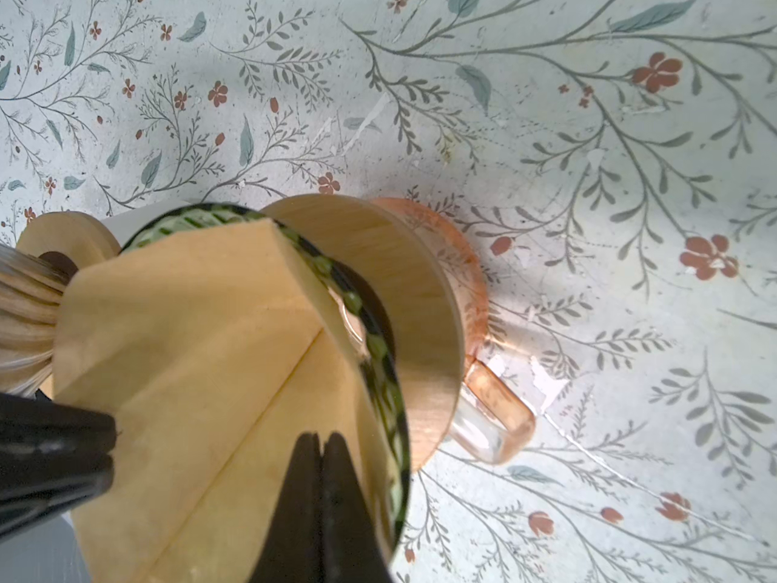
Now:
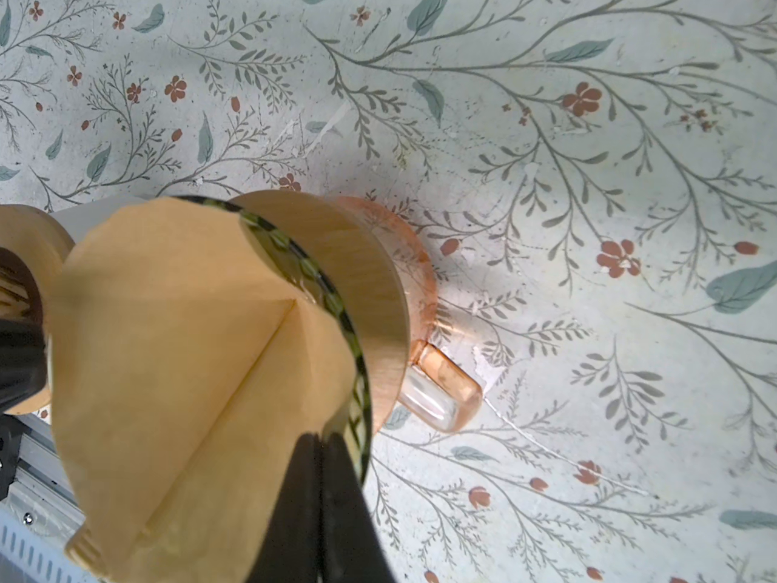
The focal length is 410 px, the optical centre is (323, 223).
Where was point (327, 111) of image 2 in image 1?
[365, 106]
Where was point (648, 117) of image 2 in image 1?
[744, 88]
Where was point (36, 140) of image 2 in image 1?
[98, 151]
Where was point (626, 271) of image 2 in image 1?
[719, 272]
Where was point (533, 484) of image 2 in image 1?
[605, 514]
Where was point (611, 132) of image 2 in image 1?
[696, 109]
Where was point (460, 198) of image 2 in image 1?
[511, 191]
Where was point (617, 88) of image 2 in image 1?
[702, 56]
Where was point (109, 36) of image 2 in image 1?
[158, 47]
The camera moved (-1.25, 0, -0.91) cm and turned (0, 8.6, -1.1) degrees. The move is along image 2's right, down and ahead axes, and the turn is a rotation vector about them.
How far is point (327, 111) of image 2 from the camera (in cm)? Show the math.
Match in image 1: (365, 106)
Lens distortion: small
Corrected for the turn = (365, 106) rotated by (0, -8.6, 1.1) degrees = (306, 107)
Shift in x = 306 - 327 = -21 px
Pixels from centre = 306 - 323 = -17 px
Depth = (focal length * move right - pixels from centre * move ahead) / shift = (410 * (-1.25) - (-17) * (-0.91)) / (-21) = (-512.5 - 15.47) / (-21) = -527.97 / (-21) = 25.1 cm
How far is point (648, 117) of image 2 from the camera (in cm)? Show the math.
Match in image 1: (744, 88)
Lens distortion: small, but non-square pixels can throw off triangulation
Estimated depth: about 19.5 cm
